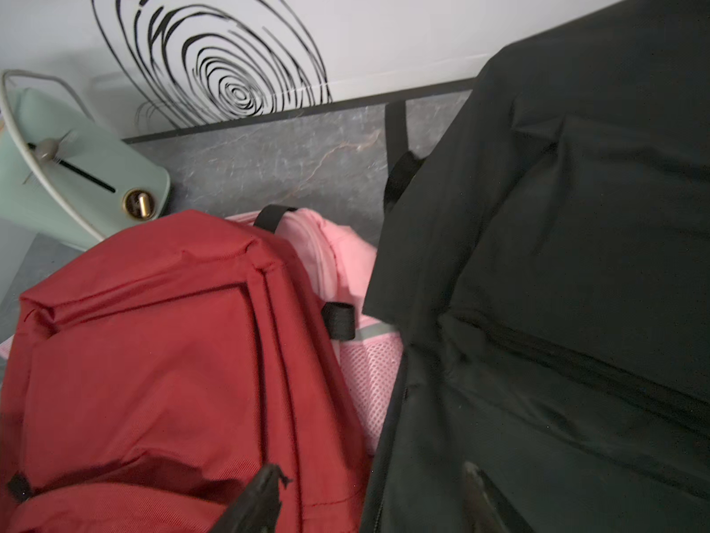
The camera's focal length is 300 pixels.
- Between the surface at (354, 50) and the surface at (647, 498), what's the distance (centimetres)?
- 46.6 centimetres
- I need to know: is the surface at (647, 498) over 6 centimetres from the camera?
- yes
- From this vantage point, how far off is the surface at (700, 185) (centimetres)?
- 14.9 centimetres
- Need to know the nearer one: the surface at (470, 230) or the surface at (250, 26).
- the surface at (470, 230)
- Compare the surface at (136, 229) with the surface at (354, 50): which one is closer to the camera?
- the surface at (136, 229)
- The surface at (659, 189): less than 8.4 centimetres from camera?
- no
- In three-dimensional space, how far apart are the surface at (470, 230) and the surface at (250, 26) (centimetres)?
- 38.6 centimetres
